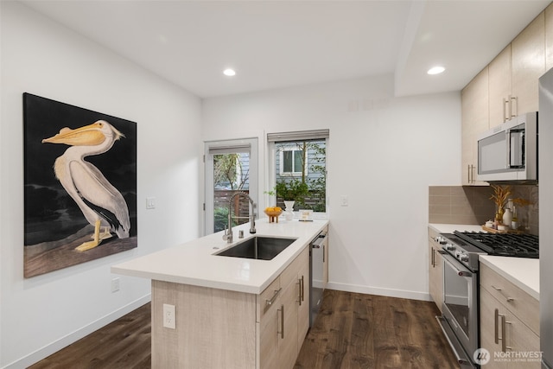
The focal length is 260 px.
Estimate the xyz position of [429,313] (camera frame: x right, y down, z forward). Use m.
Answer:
(1.54, 1.30, 2.63)

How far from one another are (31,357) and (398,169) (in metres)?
3.66

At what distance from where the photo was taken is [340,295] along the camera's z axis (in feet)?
10.1

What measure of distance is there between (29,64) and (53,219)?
1.16 meters

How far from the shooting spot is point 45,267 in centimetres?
197

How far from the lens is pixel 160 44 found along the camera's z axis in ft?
7.96

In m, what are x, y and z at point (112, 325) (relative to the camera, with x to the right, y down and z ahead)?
(-1.53, 1.31, 2.44)

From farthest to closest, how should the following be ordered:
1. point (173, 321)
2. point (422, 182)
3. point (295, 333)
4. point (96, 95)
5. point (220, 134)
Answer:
1. point (220, 134)
2. point (422, 182)
3. point (96, 95)
4. point (295, 333)
5. point (173, 321)

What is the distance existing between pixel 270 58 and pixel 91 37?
5.31ft

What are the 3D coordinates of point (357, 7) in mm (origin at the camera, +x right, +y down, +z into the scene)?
(593, -1300, 1921)

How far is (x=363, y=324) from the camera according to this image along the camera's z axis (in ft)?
8.00

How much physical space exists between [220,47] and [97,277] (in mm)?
2409

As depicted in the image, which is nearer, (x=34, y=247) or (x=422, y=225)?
(x=34, y=247)

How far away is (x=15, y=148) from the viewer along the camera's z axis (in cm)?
182

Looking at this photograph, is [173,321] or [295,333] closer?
[173,321]

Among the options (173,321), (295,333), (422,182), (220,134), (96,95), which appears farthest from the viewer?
(220,134)

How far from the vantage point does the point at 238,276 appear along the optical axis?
125cm

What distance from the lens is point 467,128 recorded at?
2.69 m

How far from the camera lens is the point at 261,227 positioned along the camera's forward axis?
2656 mm

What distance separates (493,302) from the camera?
4.88ft

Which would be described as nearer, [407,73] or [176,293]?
[176,293]

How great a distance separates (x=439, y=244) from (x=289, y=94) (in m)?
2.44

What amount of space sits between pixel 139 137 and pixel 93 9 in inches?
46.7
